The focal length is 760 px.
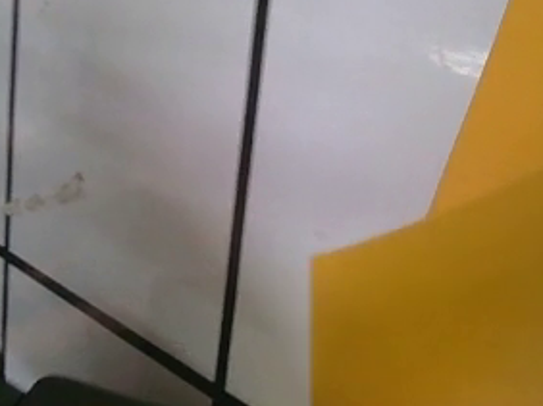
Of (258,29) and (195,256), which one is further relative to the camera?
(195,256)

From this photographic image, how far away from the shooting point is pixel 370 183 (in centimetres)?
13.3

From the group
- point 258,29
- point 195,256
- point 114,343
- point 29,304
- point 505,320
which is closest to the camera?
point 505,320

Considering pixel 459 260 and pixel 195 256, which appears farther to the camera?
pixel 195 256

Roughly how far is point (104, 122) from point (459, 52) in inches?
3.95

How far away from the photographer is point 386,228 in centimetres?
13.2

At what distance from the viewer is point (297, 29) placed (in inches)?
5.57

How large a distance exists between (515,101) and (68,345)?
14.8 centimetres

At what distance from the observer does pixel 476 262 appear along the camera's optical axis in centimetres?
11.5

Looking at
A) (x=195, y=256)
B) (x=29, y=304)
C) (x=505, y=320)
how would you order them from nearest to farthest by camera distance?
1. (x=505, y=320)
2. (x=195, y=256)
3. (x=29, y=304)

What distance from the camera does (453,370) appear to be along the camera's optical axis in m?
0.120

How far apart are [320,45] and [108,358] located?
10.6cm

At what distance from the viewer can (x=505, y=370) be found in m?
0.114

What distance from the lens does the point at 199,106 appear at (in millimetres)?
164

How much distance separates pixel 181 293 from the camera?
0.175 m

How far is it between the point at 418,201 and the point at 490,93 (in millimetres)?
22

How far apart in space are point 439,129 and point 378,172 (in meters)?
0.014

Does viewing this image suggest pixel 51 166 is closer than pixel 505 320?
No

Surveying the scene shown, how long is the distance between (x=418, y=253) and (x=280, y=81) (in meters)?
0.044

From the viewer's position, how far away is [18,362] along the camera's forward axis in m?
0.237

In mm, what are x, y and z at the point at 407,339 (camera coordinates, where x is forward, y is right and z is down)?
(126, 22, 23)

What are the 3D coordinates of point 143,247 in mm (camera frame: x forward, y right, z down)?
(183, -31, 11)

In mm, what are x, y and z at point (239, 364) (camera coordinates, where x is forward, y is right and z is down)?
(163, -7, 34)
